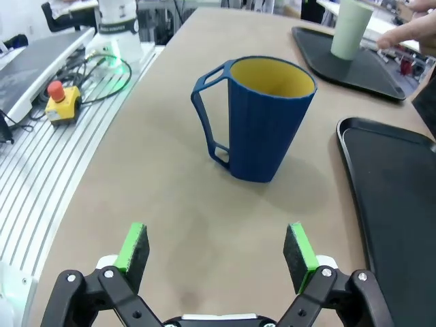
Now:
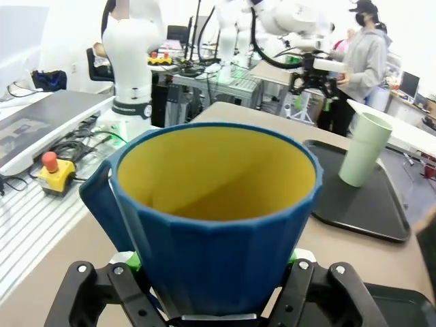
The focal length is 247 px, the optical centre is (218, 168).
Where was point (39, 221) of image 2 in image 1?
[58, 151]
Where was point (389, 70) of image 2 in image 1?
out of view
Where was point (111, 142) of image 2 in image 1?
[105, 63]
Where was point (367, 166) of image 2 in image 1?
[355, 41]
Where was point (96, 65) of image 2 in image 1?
[55, 16]
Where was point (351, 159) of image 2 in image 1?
[340, 36]
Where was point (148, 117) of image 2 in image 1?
[137, 32]
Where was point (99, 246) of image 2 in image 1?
[149, 125]
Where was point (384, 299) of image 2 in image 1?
[396, 137]
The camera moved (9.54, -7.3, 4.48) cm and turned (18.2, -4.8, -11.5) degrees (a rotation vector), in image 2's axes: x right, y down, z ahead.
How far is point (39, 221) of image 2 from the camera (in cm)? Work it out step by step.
Match in image 1: (58, 151)
Lens distortion: too large to triangulate
Depth by eye: about 45.6 cm
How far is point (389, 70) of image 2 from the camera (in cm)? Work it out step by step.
Match in image 1: out of view, so can't triangulate
Depth by eye: about 362.8 cm
